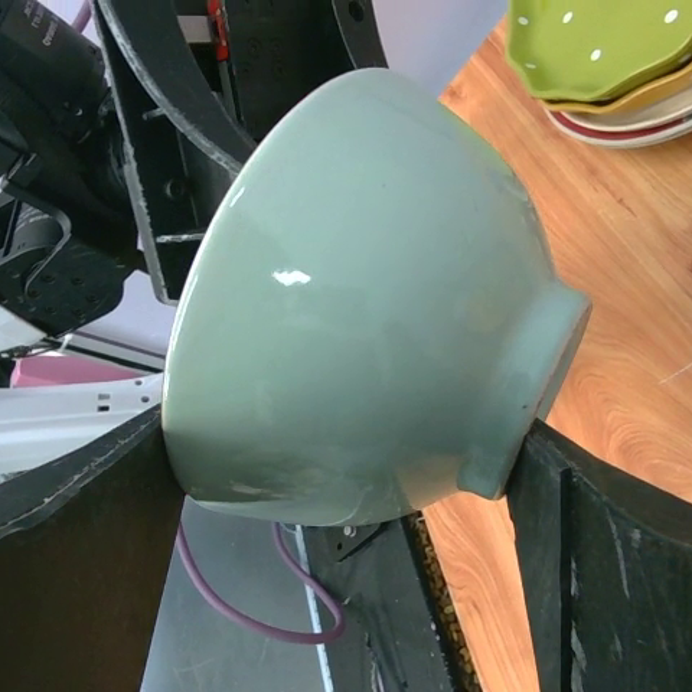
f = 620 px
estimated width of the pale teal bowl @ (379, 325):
0.071 m
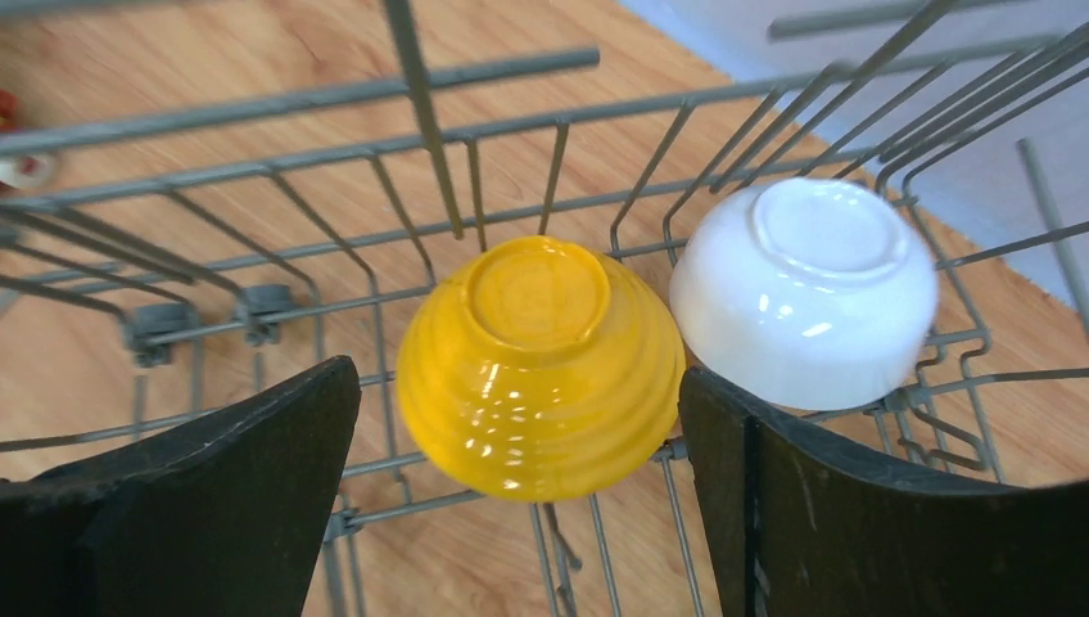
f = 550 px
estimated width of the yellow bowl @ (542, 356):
0.107 m
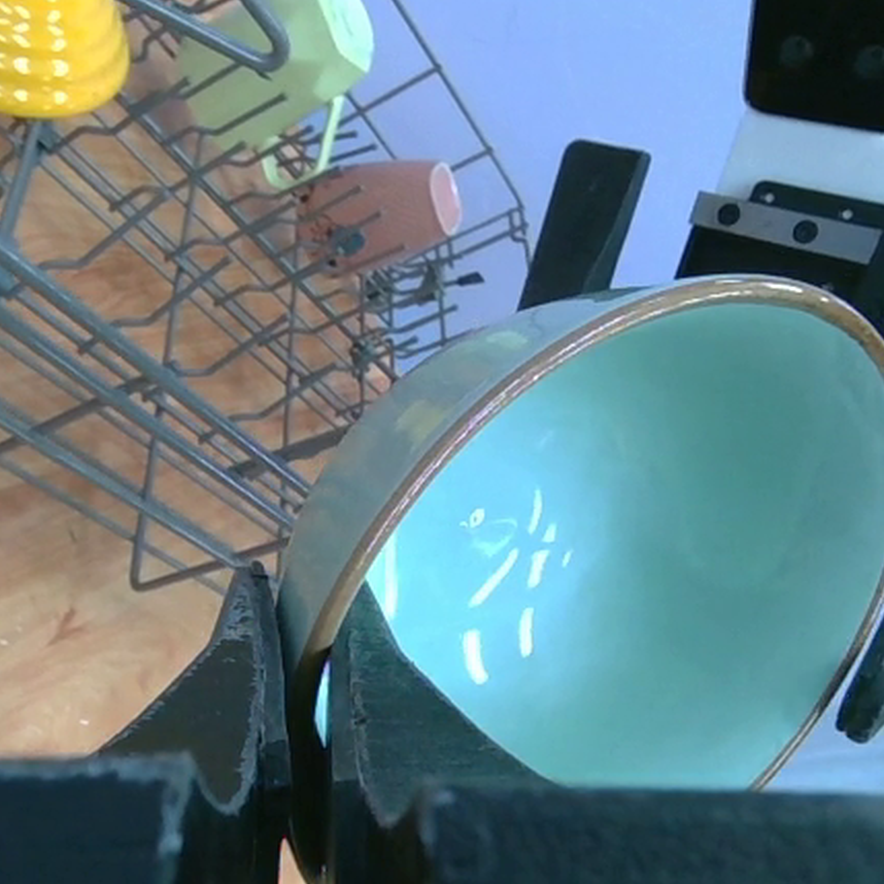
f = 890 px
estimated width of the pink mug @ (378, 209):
0.071 m
